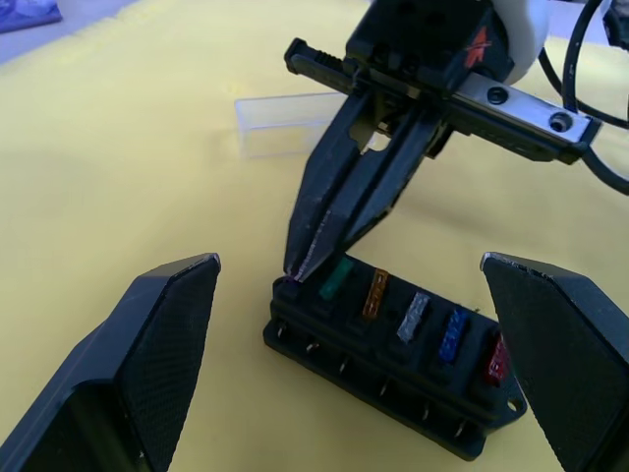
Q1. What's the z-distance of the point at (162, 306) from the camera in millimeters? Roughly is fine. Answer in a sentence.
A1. The point at (162, 306) has a depth from the camera of 68 mm.

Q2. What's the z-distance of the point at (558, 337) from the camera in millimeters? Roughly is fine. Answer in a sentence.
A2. The point at (558, 337) has a depth from the camera of 71 mm.

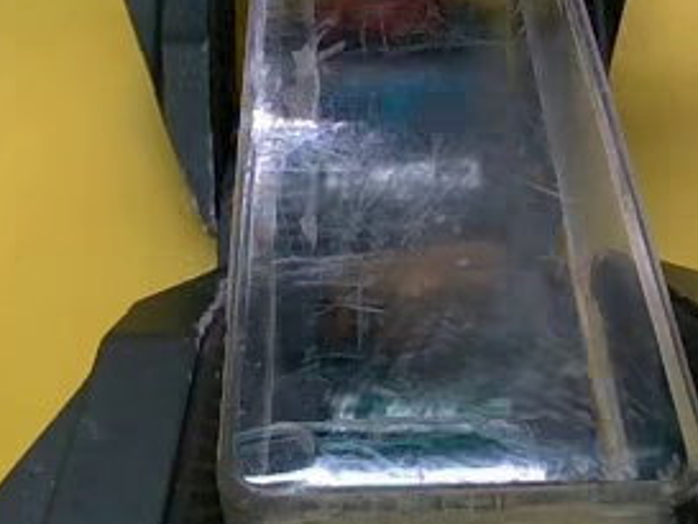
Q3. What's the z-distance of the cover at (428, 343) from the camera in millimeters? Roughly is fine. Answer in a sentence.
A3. The cover at (428, 343) has a depth from the camera of 82 mm.

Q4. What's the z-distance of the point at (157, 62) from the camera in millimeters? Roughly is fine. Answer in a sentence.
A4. The point at (157, 62) has a depth from the camera of 147 mm.

